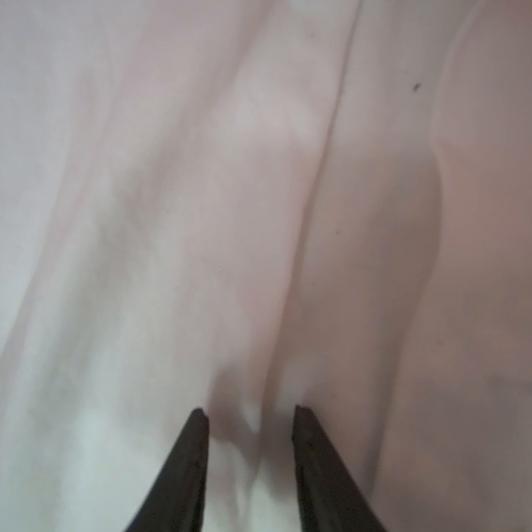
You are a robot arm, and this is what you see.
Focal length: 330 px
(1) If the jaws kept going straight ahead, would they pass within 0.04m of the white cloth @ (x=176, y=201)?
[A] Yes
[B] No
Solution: B
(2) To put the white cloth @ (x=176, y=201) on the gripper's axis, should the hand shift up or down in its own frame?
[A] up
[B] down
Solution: A
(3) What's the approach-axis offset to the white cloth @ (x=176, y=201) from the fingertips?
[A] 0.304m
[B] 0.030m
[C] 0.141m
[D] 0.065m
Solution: B
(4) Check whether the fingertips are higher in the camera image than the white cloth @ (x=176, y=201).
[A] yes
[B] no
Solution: B
